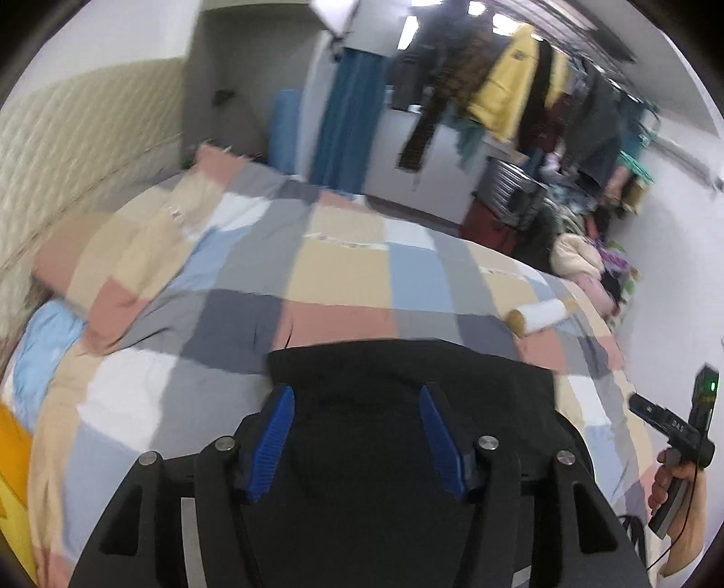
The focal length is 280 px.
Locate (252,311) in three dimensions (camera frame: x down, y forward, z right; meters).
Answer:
(-0.008, 0.516, -0.206)

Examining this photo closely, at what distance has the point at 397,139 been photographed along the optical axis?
6.201 feet

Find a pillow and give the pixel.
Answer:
(113,253)

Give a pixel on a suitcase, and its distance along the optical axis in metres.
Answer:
(512, 195), 1.641 metres

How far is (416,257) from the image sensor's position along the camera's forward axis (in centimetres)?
80.3

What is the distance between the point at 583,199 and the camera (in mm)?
1449

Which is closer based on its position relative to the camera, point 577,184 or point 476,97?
point 476,97

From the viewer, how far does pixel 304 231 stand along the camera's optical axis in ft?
2.441

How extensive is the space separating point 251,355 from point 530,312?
2.245 feet

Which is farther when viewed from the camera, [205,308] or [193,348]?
[205,308]

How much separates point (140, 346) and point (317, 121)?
1.770 meters

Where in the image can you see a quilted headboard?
[67, 149]

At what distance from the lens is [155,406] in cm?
32.7

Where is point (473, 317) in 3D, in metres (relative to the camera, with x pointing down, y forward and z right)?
(0.004, 0.678, 0.295)

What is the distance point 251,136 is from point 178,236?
3.086 ft

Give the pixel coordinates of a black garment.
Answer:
[407, 366]

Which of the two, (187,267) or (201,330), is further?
(187,267)

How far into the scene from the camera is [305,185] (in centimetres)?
93.1

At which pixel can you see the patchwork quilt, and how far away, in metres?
(339, 266), 0.682 metres

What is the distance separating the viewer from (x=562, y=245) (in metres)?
1.601

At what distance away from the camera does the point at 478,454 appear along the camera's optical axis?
68 millimetres

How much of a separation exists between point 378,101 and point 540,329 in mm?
1874
